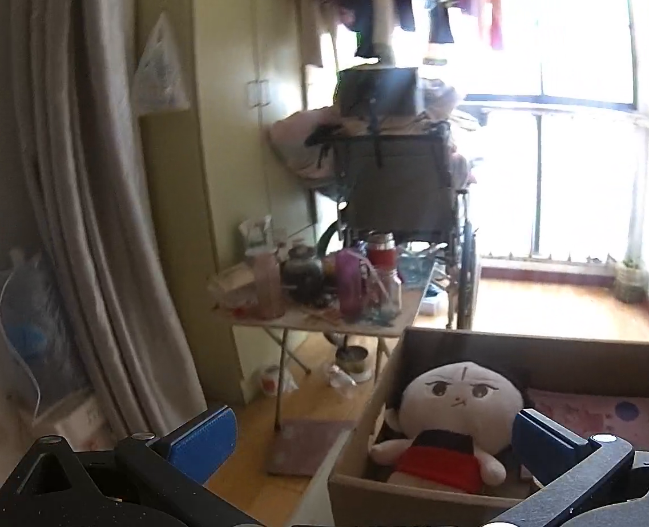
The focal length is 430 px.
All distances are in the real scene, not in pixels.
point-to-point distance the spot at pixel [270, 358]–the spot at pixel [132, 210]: 0.77 meters
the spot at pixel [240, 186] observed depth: 1.34 meters
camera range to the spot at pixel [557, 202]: 2.19 meters
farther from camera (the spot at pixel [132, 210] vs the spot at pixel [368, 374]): the spot at pixel [368, 374]
